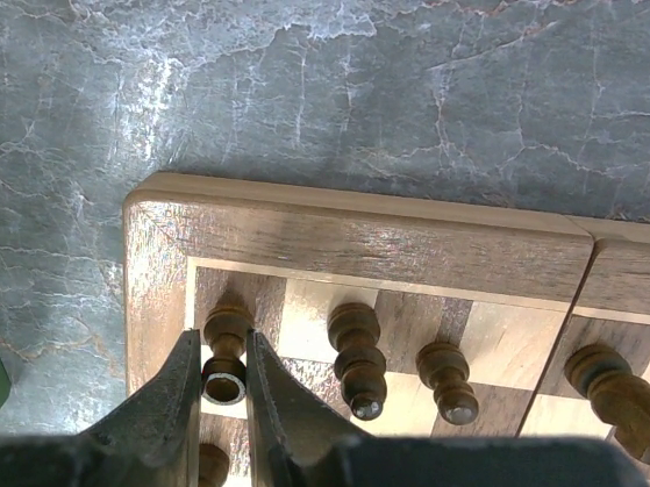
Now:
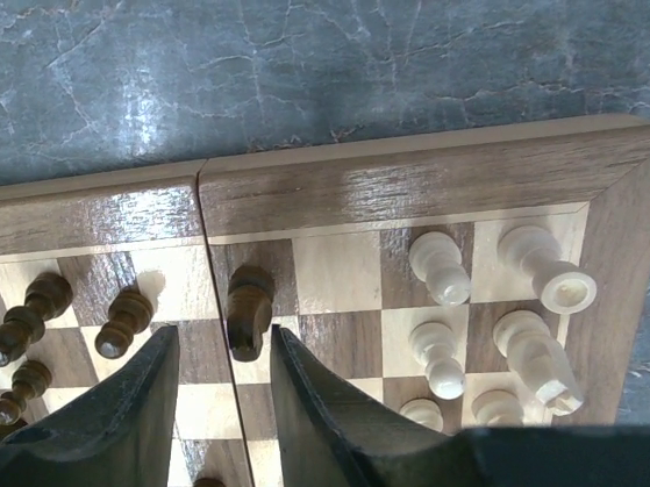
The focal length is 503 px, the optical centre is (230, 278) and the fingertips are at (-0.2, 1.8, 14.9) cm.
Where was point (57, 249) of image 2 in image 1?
[385, 279]
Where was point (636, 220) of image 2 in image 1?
out of view
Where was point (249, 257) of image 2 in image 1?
[610, 336]
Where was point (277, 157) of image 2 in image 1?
out of view
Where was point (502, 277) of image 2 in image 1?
out of view
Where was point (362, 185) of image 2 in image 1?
out of view
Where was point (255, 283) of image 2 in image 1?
[624, 368]
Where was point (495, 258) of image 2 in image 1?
out of view
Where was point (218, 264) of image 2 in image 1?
[568, 335]
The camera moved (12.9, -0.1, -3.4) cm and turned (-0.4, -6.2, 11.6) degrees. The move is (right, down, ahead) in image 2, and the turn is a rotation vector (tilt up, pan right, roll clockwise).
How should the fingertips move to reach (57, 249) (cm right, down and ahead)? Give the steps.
Match in image 1: (385, 279)
Lens distortion: small
Corrected for the turn = (385, 279) rotated by (0.4, 6.2, -11.6) degrees = (443, 237)
Disparity in x = 443 − 57 = 386 px
Pixels from centre = 443 − 230 = 213 px
Depth = (focal length × move right − pixels from centre × move ahead) ÷ disparity = (503 × 12.9 − 213 × (-3.4)) ÷ 386 = (6488.7 − (-724.2)) ÷ 386 = 7212.9 ÷ 386 = 18.7 cm
Right of the camera = (x − centre x) × depth ÷ focal length = (57 − 230) × 18.7 ÷ 503 = -6.4 cm
Down from the camera = (y − centre y) × depth ÷ focal length = (249 − 278) × 18.7 ÷ 503 = -1.1 cm
From the fingertips = (right, down, depth) − fingertips = (-6.4, -1.1, 18.7) − (-0.2, 1.8, 14.9) = (-6.2, -2.9, 3.8) cm
Between the fingers? no
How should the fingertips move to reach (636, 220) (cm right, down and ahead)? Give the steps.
Match in image 1: out of view, so can't triangulate
Depth by eye ≈ 15.3 cm
Right of the camera ≈ 12.5 cm
Down from the camera ≈ -1.8 cm
From the fingertips = (right, down, depth) − fingertips = (12.5, -1.8, 15.3) − (-0.2, 1.8, 14.9) = (12.7, -3.6, 0.4) cm
Between the fingers? no
